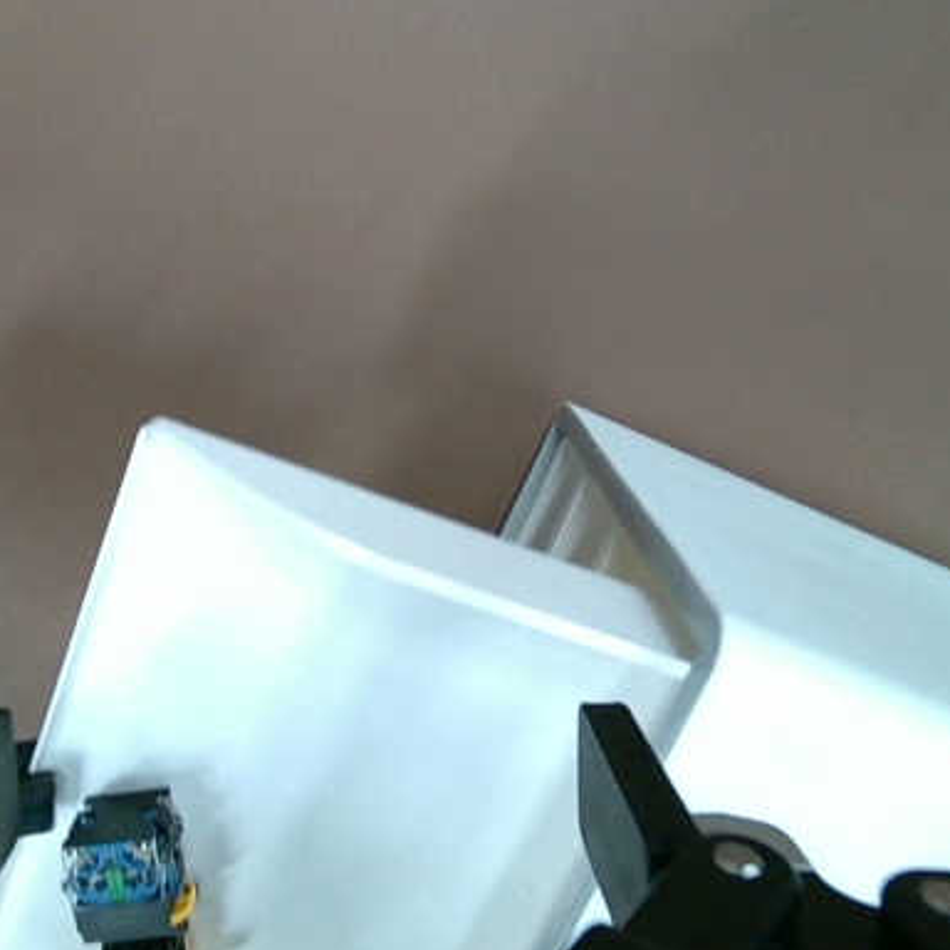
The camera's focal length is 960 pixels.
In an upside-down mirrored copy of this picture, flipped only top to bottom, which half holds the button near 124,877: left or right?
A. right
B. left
B.
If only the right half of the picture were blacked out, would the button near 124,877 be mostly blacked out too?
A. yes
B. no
B.
